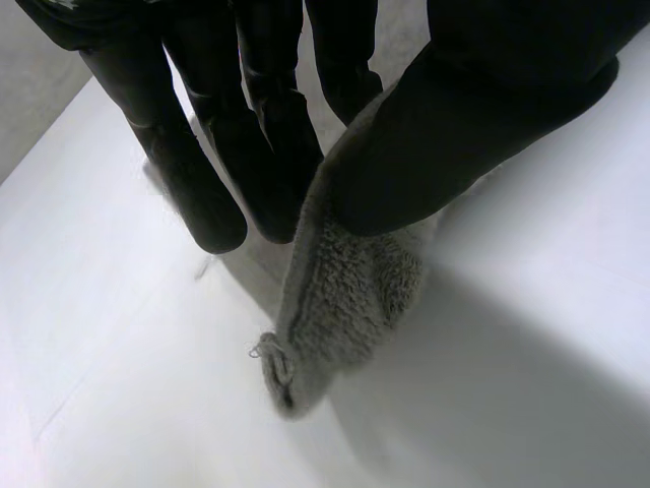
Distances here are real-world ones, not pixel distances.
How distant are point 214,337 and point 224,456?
88 millimetres

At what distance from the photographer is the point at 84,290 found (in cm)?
42.0

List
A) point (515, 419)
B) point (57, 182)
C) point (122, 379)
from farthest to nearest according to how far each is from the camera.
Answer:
point (57, 182) > point (122, 379) > point (515, 419)

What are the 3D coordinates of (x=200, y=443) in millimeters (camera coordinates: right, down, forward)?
(-90, 141, 284)

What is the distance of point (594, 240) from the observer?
0.679 feet

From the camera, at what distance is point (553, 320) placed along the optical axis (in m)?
0.202

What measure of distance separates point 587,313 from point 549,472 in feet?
0.252

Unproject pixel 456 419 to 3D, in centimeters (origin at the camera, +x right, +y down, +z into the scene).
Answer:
(6.7, 8.9, 20.5)

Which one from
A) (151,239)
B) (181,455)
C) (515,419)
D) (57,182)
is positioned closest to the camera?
(515,419)

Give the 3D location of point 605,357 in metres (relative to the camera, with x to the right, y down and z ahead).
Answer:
(0.132, 0.052, 0.187)

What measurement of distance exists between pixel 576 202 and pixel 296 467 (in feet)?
0.745

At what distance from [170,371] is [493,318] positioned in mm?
251

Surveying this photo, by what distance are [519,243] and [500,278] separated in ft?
0.075

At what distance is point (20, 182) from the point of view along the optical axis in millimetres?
616

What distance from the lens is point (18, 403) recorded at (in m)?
0.394

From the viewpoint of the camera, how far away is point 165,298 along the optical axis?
1.181 ft

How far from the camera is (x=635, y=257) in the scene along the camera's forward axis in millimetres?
195

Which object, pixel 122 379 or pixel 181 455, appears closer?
pixel 181 455

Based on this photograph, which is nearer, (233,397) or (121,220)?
(233,397)

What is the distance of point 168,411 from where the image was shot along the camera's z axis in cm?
30.8

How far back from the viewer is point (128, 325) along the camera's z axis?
367 millimetres

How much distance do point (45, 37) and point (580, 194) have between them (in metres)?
0.755

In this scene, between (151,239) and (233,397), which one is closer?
(233,397)
